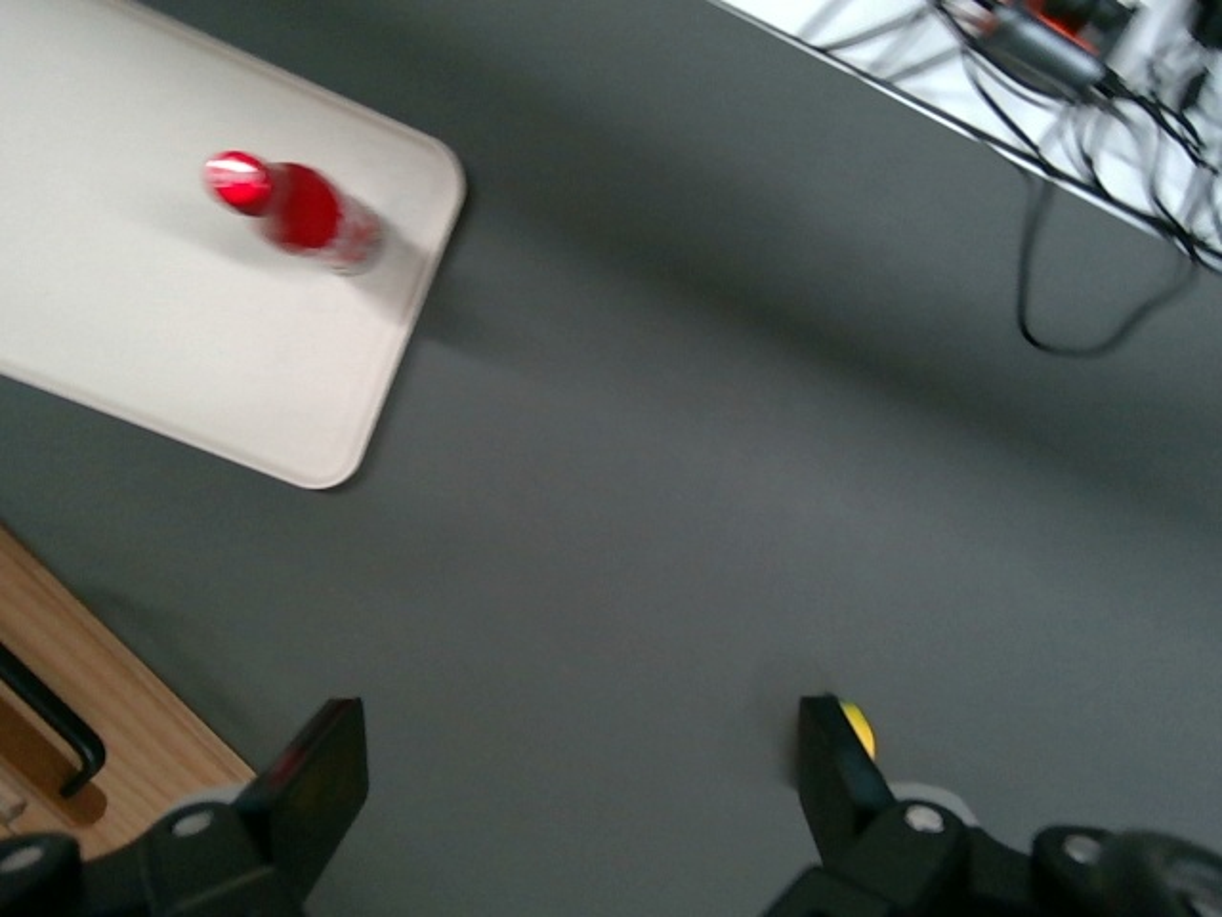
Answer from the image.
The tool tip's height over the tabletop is 411 mm.
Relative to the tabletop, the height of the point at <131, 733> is 59 mm.
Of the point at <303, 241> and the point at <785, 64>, the point at <785, 64> is lower.
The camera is 558 mm above the tabletop.
